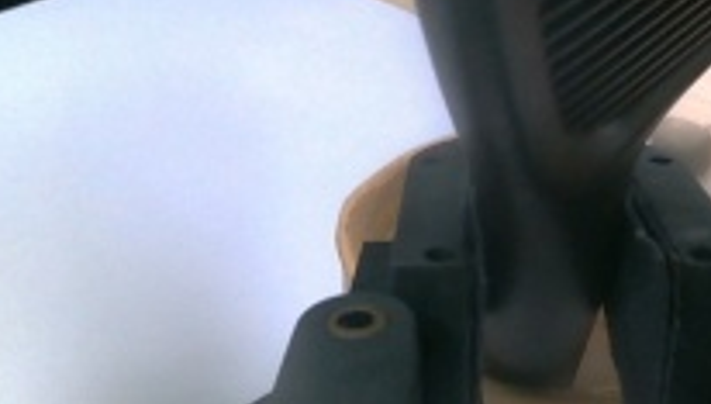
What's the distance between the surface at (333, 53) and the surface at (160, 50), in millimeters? ~92 millimeters
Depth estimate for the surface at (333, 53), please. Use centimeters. ~37.3 centimeters
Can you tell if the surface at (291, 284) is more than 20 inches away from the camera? No
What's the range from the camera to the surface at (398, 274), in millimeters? ~77 millimeters
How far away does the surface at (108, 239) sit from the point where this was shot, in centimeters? ~28.0 centimeters
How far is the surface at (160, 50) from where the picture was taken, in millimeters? ~400 millimeters
